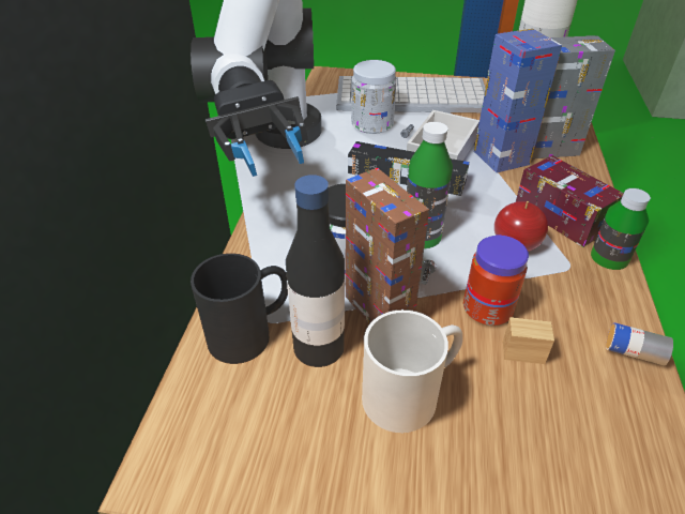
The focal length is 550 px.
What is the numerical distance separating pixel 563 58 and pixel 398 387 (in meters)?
0.60

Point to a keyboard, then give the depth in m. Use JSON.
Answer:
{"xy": [426, 94], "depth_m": 1.092}

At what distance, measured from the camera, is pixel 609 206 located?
0.75 metres

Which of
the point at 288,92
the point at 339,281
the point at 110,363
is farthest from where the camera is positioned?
the point at 110,363

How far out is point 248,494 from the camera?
0.52 metres

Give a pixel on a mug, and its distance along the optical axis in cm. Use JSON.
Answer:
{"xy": [240, 316], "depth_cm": 58.1}

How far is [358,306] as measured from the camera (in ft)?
2.25

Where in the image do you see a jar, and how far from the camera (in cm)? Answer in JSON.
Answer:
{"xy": [496, 280], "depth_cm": 61.8}

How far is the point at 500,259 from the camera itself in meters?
0.61

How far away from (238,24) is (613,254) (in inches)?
23.37

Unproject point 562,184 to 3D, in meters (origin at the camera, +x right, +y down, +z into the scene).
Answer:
(0.311, -0.102, 0.779)

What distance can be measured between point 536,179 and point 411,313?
362mm

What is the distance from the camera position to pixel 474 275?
2.096 ft

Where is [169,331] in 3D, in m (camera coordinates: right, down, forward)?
(-0.401, 0.173, 1.279)

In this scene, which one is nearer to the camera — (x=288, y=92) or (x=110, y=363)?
(x=288, y=92)

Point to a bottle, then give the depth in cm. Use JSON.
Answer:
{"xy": [621, 230], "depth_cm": 70.6}

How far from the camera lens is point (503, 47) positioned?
81.8 cm

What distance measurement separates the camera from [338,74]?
1.20 metres

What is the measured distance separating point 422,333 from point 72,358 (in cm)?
63.3

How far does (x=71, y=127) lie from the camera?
84.0 centimetres

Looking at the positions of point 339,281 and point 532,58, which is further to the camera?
point 532,58
